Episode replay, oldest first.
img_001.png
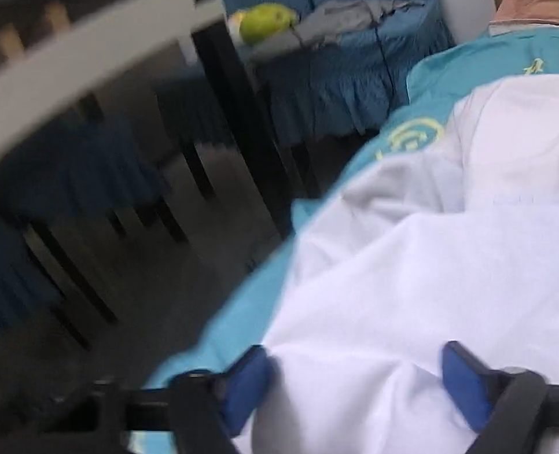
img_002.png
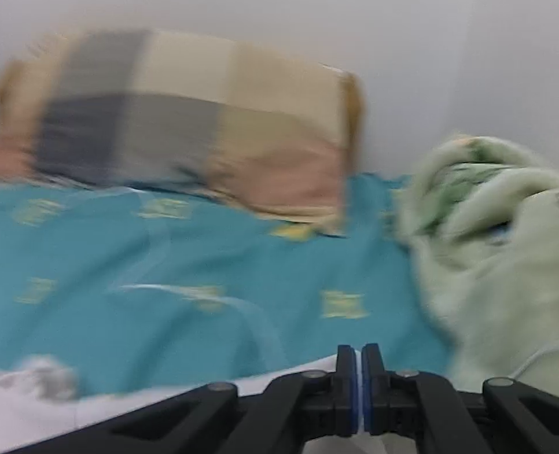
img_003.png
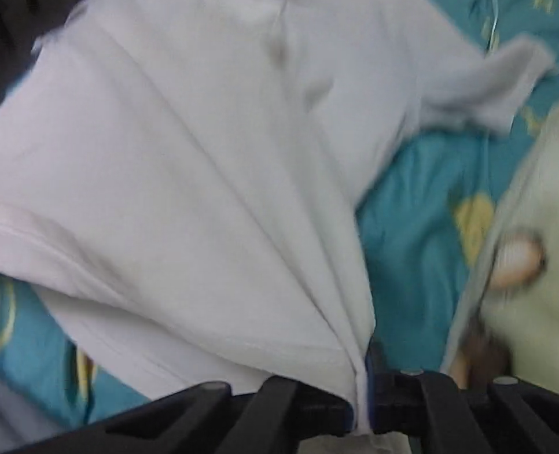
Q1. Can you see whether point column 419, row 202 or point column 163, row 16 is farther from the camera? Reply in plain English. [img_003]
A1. It's point column 163, row 16.

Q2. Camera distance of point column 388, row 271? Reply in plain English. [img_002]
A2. Close to 528 mm.

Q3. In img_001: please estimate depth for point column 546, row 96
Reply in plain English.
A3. I'd estimate 239 mm.

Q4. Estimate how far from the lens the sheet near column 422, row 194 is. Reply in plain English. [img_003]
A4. Estimated at 356 mm.

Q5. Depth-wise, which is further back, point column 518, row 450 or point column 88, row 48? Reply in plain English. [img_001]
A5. Point column 88, row 48 is further.

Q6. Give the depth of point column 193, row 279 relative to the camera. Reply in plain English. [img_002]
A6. Looks like 466 mm.

